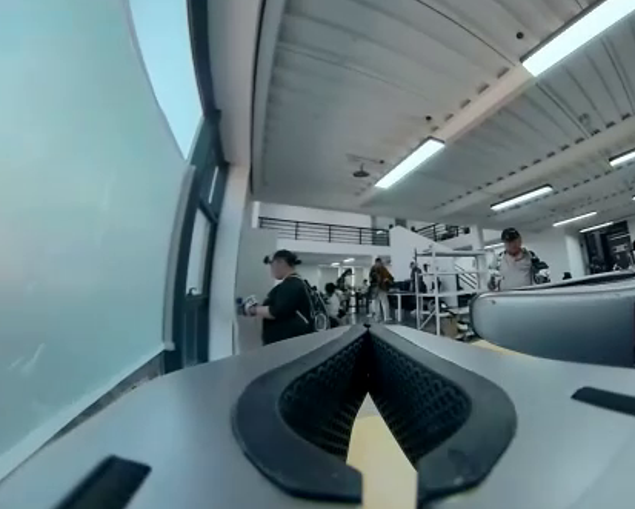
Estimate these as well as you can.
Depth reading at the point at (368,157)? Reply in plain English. Measured from the camera, the point at (368,157) is 2.82 m away.
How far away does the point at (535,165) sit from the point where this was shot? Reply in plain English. The distance from the camera to the point at (535,165) is 2.36 m.
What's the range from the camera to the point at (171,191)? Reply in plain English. The point at (171,191) has a depth from the camera of 1.38 m.
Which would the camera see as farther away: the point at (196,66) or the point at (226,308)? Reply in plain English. In terms of distance to the camera, between the point at (196,66) and the point at (226,308) the larger belongs to the point at (226,308).
